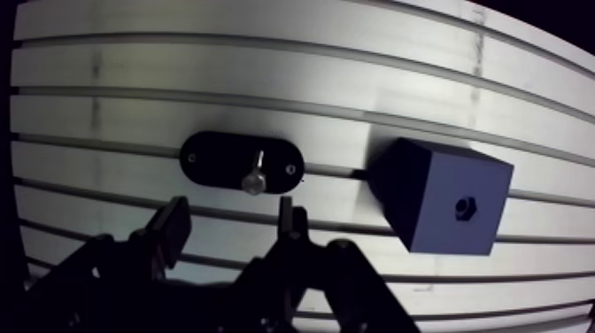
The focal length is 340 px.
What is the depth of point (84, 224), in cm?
29.8
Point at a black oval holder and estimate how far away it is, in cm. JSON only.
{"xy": [213, 159], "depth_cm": 27.2}
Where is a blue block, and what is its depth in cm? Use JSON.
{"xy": [426, 190], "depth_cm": 21.8}
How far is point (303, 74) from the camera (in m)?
0.267
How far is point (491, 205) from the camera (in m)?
0.222
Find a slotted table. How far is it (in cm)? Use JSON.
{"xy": [265, 83], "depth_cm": 26.8}
